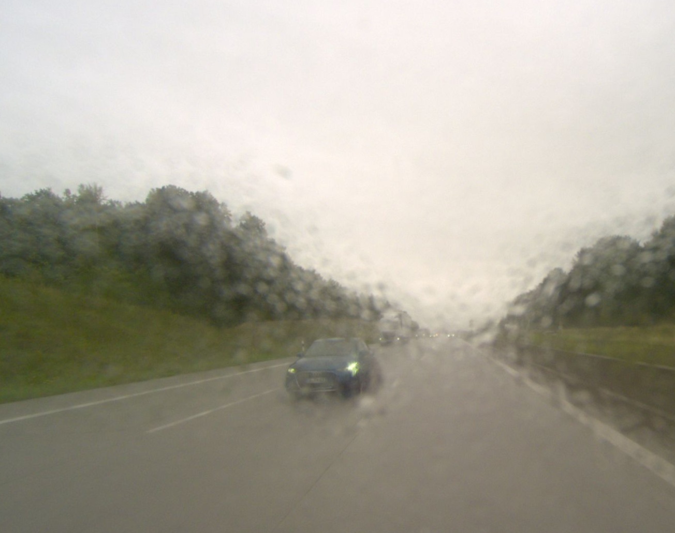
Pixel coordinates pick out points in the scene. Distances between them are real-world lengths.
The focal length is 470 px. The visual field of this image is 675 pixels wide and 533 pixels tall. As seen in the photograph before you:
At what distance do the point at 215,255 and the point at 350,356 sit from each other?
57965 millimetres

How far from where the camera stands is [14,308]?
27393mm

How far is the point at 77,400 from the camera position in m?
15.1

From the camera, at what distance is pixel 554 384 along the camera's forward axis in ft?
38.2

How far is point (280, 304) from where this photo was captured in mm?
83297

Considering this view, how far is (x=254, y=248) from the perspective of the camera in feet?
276

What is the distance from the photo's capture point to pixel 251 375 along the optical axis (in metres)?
21.0

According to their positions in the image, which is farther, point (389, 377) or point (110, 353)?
point (110, 353)

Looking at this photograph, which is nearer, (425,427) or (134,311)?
(425,427)

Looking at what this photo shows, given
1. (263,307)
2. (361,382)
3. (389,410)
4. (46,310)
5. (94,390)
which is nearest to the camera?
(389,410)

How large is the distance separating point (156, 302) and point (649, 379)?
137ft

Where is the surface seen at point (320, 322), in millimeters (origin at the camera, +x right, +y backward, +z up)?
(-1879, -80772, -9687)

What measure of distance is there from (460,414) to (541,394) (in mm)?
3107

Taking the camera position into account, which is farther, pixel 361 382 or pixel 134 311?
pixel 134 311

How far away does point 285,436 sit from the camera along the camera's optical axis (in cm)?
785

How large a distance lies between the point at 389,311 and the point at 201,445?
5204 centimetres

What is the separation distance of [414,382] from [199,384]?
314 inches

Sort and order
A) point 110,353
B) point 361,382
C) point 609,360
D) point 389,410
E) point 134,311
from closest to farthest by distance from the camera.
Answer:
point 609,360
point 389,410
point 361,382
point 110,353
point 134,311

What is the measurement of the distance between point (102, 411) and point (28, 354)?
12.5 meters

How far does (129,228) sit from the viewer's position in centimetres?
7334

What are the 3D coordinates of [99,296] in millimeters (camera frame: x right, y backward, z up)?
(-15166, -36464, -2392)

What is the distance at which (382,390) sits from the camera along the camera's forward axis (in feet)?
42.8

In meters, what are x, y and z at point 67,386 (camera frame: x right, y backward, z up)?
(-8.54, -17.71, -4.13)
